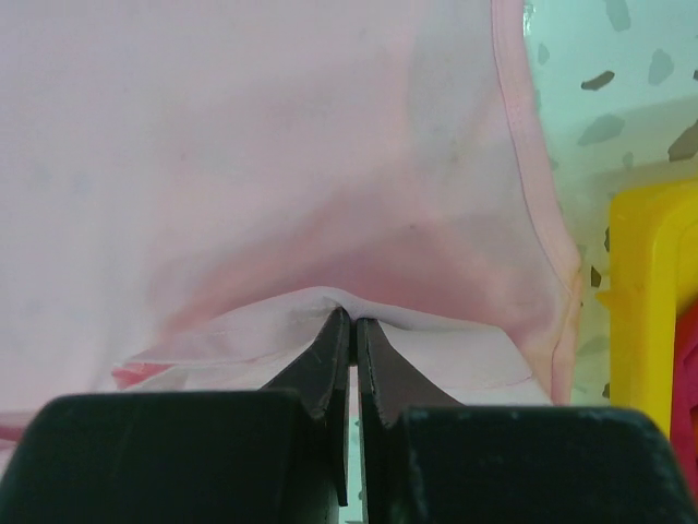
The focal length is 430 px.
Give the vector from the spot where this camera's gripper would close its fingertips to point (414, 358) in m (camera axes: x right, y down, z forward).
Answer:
(0.029, 0.025, 0.058)

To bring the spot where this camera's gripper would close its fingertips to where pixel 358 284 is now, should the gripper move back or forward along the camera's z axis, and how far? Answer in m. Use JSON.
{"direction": "forward", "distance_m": 0.086}

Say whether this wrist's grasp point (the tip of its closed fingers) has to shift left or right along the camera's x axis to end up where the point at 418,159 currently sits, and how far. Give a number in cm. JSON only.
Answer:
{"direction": "right", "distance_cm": 3.1}

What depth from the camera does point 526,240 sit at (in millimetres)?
222

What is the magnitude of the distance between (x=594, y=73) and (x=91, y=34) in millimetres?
229

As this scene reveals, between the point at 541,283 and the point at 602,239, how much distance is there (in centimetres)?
3.7

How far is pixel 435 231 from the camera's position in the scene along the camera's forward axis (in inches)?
8.74

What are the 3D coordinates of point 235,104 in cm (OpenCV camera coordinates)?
(-5.8, -7.8, 20.2)

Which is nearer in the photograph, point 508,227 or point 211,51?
point 211,51

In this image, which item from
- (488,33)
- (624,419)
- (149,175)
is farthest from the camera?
(149,175)

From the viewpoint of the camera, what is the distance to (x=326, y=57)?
19.2 centimetres

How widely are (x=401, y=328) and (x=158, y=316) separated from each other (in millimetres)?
145

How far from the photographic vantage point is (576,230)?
21.9 centimetres

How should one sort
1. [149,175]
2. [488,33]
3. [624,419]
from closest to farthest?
[624,419] → [488,33] → [149,175]

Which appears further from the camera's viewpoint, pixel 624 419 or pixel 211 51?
pixel 211 51

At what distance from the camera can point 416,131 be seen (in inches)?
8.00

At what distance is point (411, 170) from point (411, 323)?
2.93 inches

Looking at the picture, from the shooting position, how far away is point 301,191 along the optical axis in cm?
21.7

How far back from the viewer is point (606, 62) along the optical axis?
0.188 metres

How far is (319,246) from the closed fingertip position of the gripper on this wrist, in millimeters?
86

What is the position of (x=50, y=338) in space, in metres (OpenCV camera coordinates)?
(-0.187, 0.043, 0.259)

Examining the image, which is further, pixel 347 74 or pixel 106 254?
pixel 106 254

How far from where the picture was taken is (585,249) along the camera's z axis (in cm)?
22.2

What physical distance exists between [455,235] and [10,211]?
23.8cm

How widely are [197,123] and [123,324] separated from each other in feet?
0.422

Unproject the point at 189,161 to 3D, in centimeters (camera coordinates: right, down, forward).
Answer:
(-8.4, -5.4, 21.3)

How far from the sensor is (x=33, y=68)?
0.200 m
